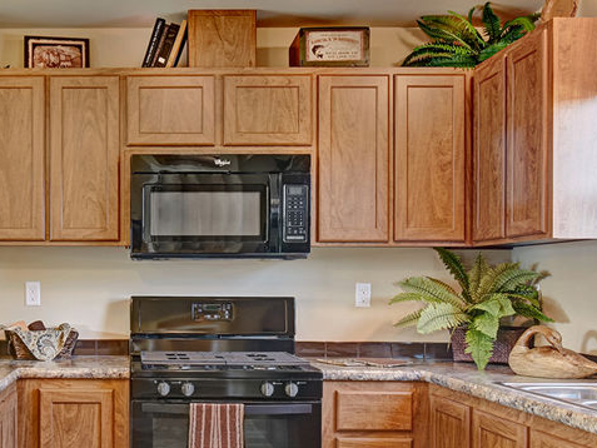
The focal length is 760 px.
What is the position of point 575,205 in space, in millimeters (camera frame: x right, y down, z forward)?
(951, -49, 2949)

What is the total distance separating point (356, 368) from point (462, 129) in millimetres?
1166

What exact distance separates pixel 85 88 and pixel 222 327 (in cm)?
126

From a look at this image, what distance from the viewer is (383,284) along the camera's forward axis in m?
3.78

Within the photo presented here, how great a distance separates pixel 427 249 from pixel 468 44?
941mm

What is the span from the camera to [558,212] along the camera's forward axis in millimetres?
2926

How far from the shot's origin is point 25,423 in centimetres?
288

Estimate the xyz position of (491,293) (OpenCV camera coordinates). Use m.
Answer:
(0.80, 0.31, 3.45)

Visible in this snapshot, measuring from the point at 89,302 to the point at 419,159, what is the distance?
1.65 m

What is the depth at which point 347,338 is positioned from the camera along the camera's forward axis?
3740 mm

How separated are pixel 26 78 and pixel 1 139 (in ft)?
0.96

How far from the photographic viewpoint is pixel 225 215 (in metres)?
3.36

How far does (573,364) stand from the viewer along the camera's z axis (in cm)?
299

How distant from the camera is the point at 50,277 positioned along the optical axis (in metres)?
3.53

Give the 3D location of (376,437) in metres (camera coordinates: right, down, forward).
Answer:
(0.30, 0.87, 3.11)

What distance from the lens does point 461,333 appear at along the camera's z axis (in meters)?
3.52

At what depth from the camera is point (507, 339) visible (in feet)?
11.3
